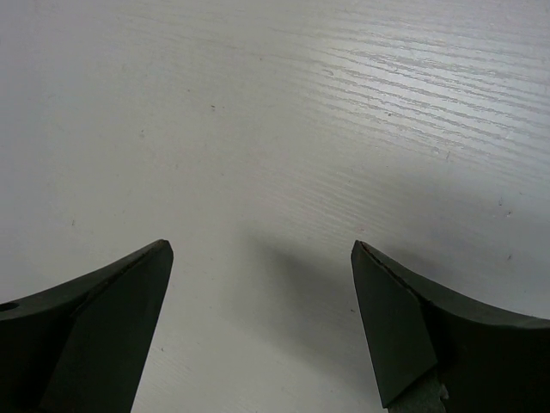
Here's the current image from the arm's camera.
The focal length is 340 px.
Tell me the distance from the viewpoint to point (x=206, y=342). Use cm. Just the number.

26.5

Would point (x=76, y=19) be farther from the viewpoint than point (x=86, y=290)?

yes

Order point (x=518, y=331) and point (x=265, y=237) by distance to the camera: which is closest?

point (x=518, y=331)

Out of point (x=100, y=262) and point (x=496, y=348), which is closer in?

point (x=496, y=348)

For the log: distance between point (x=206, y=342) and point (x=496, y=348), in cm? Just the number.

24.4

